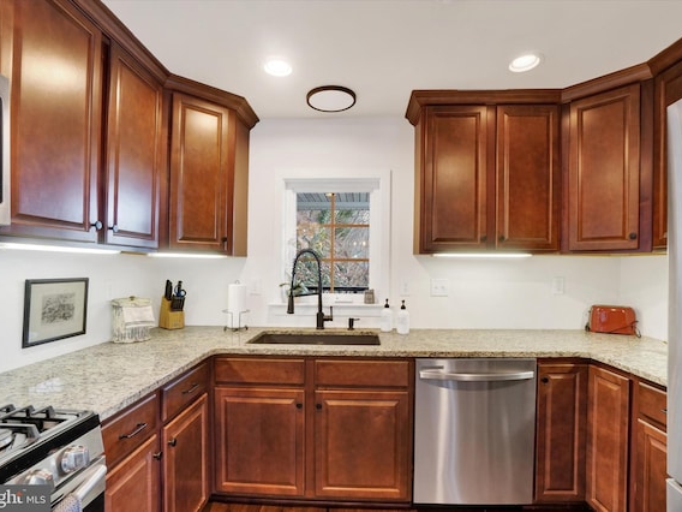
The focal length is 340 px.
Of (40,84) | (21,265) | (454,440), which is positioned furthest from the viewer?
(454,440)

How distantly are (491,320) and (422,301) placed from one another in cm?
52

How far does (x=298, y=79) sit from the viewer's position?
6.49ft

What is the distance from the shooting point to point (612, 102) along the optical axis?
1881 millimetres

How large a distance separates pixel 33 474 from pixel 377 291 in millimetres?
1977

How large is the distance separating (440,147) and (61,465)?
2.20 m

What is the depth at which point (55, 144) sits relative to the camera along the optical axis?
1296mm

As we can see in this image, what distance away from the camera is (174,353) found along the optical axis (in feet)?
5.67

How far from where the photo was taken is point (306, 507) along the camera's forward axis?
6.22 ft

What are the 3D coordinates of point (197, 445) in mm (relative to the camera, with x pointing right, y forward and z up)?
(-720, 1733, -954)

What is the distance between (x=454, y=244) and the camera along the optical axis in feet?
6.92

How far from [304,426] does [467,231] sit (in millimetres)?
1487

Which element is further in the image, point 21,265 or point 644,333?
point 644,333

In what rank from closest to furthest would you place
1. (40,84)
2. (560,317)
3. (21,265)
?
(40,84)
(21,265)
(560,317)

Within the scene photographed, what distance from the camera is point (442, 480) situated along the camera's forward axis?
1.81 meters

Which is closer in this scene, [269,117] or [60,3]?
[60,3]

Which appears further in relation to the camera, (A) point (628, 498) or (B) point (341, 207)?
(B) point (341, 207)

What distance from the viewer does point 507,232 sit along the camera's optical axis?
2.08 metres

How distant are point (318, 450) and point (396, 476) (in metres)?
0.45

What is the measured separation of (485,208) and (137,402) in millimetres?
2027

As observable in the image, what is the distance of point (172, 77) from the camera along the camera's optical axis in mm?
1989

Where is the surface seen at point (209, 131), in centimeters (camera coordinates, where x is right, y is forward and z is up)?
(-82, 214, 78)

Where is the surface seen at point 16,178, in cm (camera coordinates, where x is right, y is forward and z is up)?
(-108, 116, 26)
